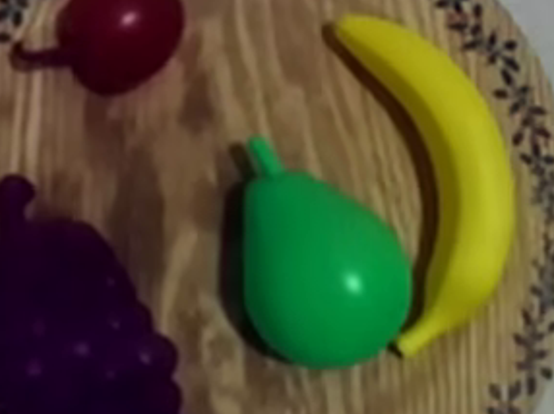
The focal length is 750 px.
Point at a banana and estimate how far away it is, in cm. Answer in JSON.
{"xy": [425, 80], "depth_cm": 32.2}
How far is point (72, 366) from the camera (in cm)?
25.4
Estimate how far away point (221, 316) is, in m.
0.321
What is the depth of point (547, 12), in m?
0.394
